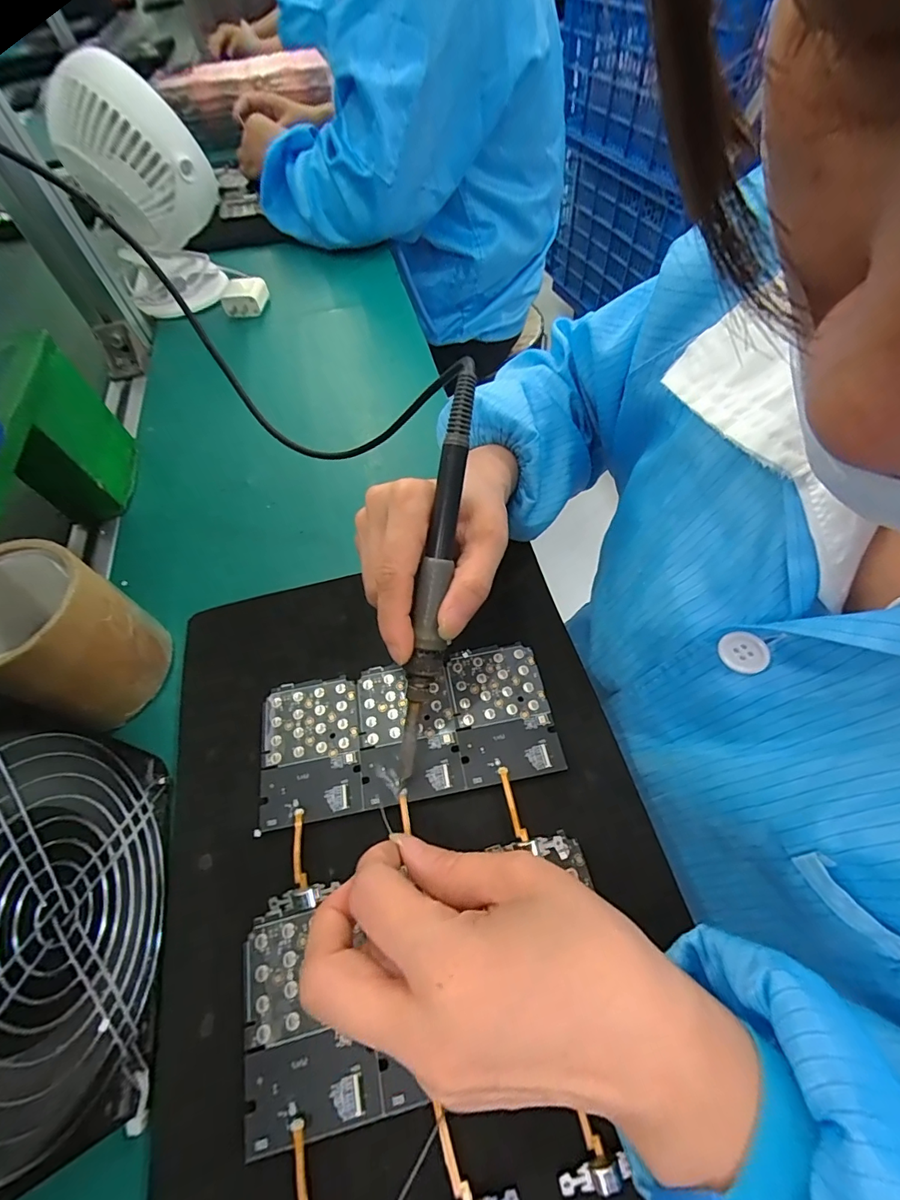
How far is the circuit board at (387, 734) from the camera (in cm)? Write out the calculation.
Endpoints: (390, 666), (390, 806)
Physical span ≈ 8.1 cm
Apparent span = 806 − 666 = 140 px
Focal length ≈ 460 px
Distance = focal length × physical span ÷ apparent span = 460 × 8.1 ÷ 140 = 26.6 cm
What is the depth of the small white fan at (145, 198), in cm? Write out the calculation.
Endpoints: (82, 47), (227, 316)
Physical span ≈ 33.3 cm
Apparent span = √((227 − 82)² + (316 − 47)²) = 306 px
Distance = focal length × physical span ÷ apparent span = 460 × 33.3 ÷ 306 = 50.1 cm
